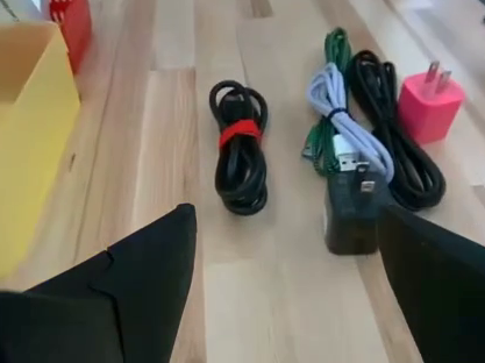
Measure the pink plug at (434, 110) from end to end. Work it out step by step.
Physical size ≈ 4.7 cm
Edge pixels: (412, 76), (448, 131)
Apparent size = √((448 − 412)² + (131 − 76)²) = 66 px
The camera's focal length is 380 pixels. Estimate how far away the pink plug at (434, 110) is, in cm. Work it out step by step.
Distance from the camera = focal length × physical size / apparent size = 380 × 4.7 / 66 = 27.1 cm
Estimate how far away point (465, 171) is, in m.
0.26
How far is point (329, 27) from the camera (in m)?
0.39
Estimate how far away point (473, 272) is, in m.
0.07
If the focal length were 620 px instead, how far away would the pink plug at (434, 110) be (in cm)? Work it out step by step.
Distance from the camera = focal length × physical size / apparent size = 620 × 4.7 / 66 = 44.2 cm
